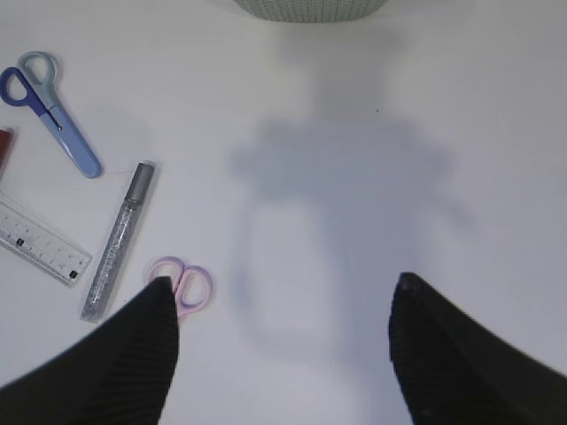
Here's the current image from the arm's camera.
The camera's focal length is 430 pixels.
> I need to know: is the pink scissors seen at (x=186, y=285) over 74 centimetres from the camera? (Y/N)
N.
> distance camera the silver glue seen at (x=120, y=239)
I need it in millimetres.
344 millimetres from the camera.
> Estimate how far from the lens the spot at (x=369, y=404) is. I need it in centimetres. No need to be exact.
33 centimetres, roughly.
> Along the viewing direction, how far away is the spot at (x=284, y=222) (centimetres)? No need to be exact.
Its depth is about 35 centimetres.
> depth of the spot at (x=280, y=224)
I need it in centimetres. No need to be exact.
The camera is 35 centimetres from the spot at (x=280, y=224).
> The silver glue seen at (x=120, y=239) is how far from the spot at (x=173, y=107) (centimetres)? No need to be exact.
Around 12 centimetres, point to point.
